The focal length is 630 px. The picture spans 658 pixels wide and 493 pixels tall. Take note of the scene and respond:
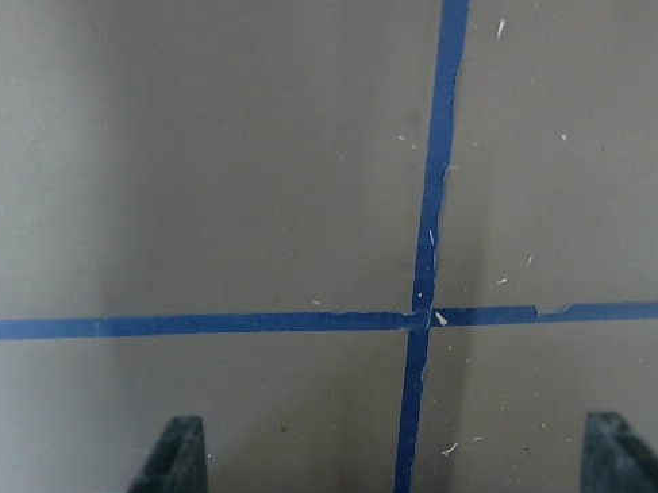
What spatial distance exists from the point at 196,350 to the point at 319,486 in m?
0.10

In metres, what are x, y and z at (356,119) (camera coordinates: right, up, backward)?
(0.010, 0.048, -0.243)

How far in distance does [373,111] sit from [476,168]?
0.159ft

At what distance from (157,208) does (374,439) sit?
0.16m

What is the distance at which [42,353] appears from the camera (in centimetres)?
27.7

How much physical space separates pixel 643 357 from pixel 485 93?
0.16 m

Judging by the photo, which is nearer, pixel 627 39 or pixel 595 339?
pixel 627 39

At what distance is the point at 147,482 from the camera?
113 mm

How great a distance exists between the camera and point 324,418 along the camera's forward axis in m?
0.30

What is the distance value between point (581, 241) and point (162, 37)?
18.9cm

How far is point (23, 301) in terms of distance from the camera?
0.27 meters

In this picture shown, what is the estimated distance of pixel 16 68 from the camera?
8.92 inches

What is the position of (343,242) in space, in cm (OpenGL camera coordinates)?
(0.6, 0.2, -26.5)

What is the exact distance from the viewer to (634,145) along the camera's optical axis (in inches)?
10.08

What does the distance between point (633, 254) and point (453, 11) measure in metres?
0.14

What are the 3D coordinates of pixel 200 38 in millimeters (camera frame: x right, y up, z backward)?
(-45, 73, -227)

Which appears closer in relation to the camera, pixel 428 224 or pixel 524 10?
pixel 524 10

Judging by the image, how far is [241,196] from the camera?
253mm

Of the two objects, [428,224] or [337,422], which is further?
[337,422]

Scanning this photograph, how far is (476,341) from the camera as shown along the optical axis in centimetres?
29.2

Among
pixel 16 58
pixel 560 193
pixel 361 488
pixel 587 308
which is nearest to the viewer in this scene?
pixel 16 58

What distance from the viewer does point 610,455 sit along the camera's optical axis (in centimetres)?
12.5

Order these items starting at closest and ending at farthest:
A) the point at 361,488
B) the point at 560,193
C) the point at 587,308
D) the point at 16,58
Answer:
the point at 16,58 → the point at 560,193 → the point at 587,308 → the point at 361,488
